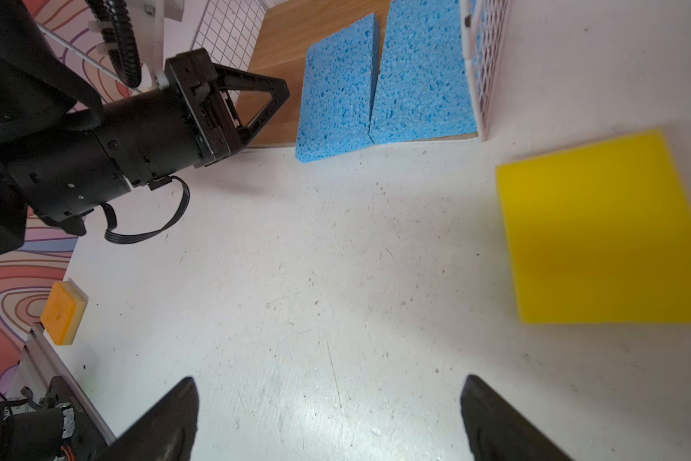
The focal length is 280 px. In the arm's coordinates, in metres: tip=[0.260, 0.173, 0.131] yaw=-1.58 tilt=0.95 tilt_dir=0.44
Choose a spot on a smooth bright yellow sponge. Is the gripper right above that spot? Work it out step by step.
Smooth bright yellow sponge: at (610, 259)
Where the gripper would land: (413, 367)
Offset right in the picture ≈ 0.106 m
Offset up in the picture ≈ 0.049 m
Picture right, in the arm's axes = (cos(yaw), sin(yaw)) = (cos(-1.58), sin(-1.58)) = (-0.009, -1.000)
Picture up, in the arm's axes = (-sin(yaw), cos(yaw)) = (1.000, -0.009)
Move = offset right · picture right + offset up · picture up = 0.106 · (-0.009, -1.000) + 0.049 · (1.000, -0.009) = (0.048, -0.106) m
Goal = tip + move = (0.260, 0.173) + (0.048, -0.106) = (0.308, 0.067) m
Distance to move = √(0.048² + (-0.106)²) = 0.116 m
Lined up (within 0.02 m)? 0.116 ≥ 0.02, so no
